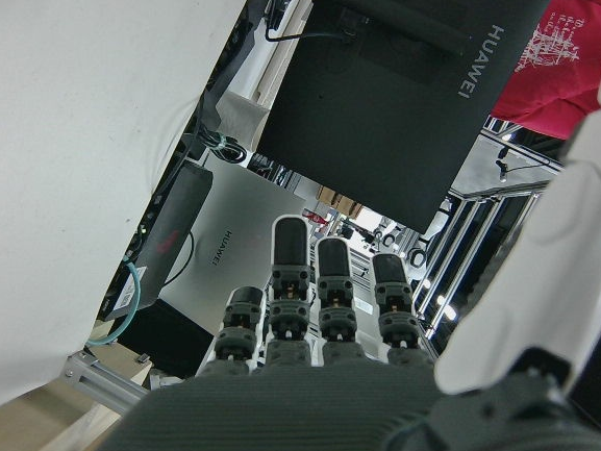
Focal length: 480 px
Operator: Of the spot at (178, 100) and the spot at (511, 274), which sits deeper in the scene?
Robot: The spot at (178, 100)
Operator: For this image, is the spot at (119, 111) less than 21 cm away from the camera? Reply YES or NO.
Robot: NO
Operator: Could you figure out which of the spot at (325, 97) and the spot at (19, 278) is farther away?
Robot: The spot at (325, 97)
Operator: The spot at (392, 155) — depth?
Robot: 74.0 cm
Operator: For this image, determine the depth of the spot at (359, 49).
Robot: 72.5 cm
